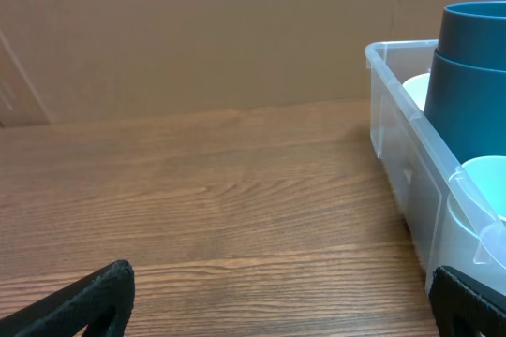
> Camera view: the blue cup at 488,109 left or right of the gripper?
right
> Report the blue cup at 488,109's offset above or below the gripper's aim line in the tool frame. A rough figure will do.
0.02 m up
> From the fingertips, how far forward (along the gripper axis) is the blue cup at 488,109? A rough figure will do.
0.13 m
